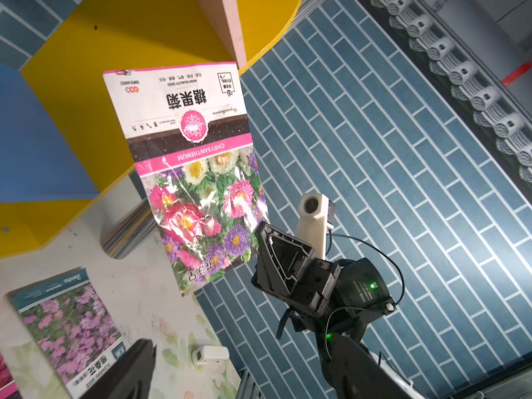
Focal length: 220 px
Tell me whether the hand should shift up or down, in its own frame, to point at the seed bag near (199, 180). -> Up.
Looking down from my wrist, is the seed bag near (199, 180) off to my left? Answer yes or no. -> Yes.
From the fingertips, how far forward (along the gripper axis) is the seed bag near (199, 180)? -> 13.0 cm.
